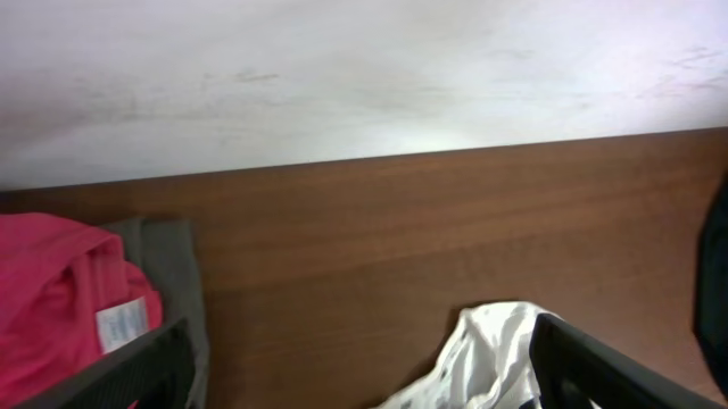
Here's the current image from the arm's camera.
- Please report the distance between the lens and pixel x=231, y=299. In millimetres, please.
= 416
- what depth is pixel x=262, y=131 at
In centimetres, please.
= 41.4
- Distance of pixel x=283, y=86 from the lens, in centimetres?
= 35.5
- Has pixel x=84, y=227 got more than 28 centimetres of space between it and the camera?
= yes
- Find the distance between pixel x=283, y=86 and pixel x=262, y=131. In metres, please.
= 0.076
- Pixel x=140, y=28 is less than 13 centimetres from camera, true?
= no
